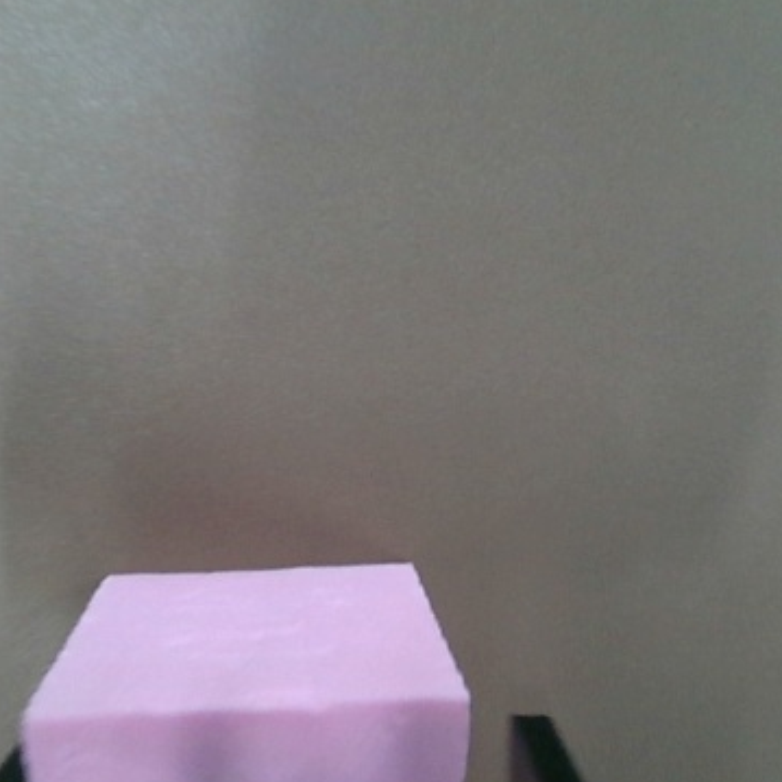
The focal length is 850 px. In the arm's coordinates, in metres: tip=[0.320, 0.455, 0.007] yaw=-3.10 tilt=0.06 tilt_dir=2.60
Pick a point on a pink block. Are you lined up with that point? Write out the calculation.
Pink block: pixel (245, 741)
Where the gripper would land: (293, 741)
Error right in the image: about -0.007 m
Error up in the image: about 0.026 m
Image right, in the arm's axes = (cos(yaw), sin(yaw)) = (cos(-3.10), sin(-3.10)) = (-0.999, -0.042)
Image up, in the arm's axes = (-sin(yaw), cos(yaw)) = (0.042, -0.999)
Move = error right * image right + error up * image up = -0.007 * (-0.999, -0.042) + 0.026 * (0.042, -0.999) = (0.008, -0.026) m
Goal = tip + move = (0.320, 0.455) + (0.008, -0.026) = (0.328, 0.429) m
Distance to move = sqrt(0.008^2 + (-0.026)^2) = 0.027 m
Lined up (within 0.02 m)? 0.027 >= 0.02, so no
